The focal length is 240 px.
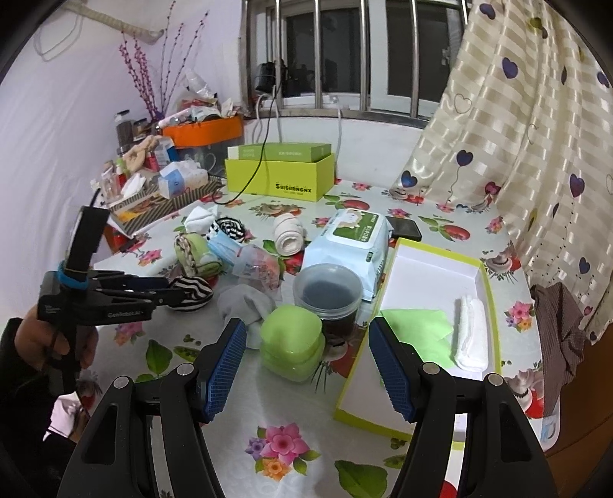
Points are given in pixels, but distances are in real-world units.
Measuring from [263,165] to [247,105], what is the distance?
347mm

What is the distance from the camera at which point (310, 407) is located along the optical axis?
18.7 centimetres

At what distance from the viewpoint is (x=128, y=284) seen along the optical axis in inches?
9.11

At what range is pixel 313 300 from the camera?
0.223 metres

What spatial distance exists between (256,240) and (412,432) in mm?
370

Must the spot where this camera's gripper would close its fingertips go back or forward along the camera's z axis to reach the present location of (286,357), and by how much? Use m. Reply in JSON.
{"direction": "forward", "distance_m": 0.048}

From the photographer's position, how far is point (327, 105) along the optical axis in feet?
1.952

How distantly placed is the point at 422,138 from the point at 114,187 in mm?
993

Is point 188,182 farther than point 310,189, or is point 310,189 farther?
point 188,182

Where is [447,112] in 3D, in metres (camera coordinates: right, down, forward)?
(0.344, -0.359, 0.411)

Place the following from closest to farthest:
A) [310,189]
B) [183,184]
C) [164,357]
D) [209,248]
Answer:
1. [164,357]
2. [209,248]
3. [310,189]
4. [183,184]

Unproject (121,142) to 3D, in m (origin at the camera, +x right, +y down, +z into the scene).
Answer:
(-0.862, -0.552, 0.744)

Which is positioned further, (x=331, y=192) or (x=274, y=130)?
(x=274, y=130)

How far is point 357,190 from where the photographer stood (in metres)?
0.623

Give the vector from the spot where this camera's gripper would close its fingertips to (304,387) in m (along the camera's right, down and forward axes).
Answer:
(-0.002, 0.085, 0.075)

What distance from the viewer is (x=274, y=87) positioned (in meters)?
0.621

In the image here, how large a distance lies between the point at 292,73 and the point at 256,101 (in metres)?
0.161

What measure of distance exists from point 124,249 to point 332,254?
0.444m

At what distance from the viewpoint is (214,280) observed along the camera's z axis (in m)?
0.328

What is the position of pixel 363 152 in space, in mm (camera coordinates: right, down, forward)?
(161, -306, 602)

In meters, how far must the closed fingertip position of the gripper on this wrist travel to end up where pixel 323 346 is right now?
0.086

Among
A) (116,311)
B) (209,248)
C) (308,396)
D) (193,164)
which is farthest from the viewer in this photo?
(193,164)

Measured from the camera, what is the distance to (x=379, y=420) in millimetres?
169

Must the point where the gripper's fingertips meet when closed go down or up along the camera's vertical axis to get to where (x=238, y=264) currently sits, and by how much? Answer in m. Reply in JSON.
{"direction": "up", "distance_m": 0.032}

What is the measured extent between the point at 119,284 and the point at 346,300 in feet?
0.881

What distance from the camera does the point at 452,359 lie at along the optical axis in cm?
20.4

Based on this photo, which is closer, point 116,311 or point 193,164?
point 116,311
